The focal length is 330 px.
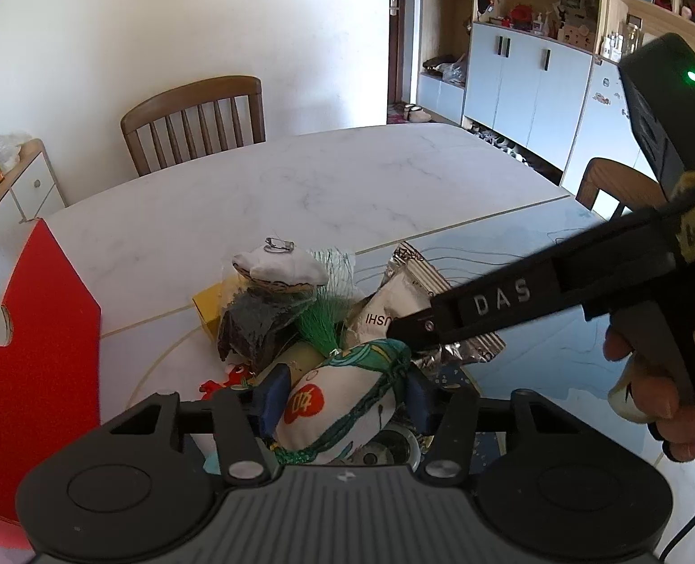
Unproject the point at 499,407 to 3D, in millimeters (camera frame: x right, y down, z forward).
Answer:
(46, 38, 88)

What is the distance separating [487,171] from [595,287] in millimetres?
396

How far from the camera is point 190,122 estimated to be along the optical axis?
91.7cm

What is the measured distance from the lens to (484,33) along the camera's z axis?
1.753 m

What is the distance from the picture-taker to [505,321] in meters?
0.097

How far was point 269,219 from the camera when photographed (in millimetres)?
335

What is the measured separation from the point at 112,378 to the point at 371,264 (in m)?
0.235

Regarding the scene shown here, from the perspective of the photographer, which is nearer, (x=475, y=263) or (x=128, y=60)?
(x=475, y=263)

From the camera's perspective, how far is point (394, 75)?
8.954 ft

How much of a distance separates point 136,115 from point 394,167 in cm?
85.1

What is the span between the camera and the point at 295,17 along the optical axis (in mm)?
859

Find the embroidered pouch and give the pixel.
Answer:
(339, 395)

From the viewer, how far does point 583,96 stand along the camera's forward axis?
1.343 metres

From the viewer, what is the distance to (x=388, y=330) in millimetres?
174

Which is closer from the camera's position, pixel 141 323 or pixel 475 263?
pixel 141 323

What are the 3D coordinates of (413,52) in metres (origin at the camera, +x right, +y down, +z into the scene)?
(0.592, -2.061, 2.447)

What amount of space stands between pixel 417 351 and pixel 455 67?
288.0 centimetres

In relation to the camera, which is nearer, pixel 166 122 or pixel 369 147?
pixel 369 147
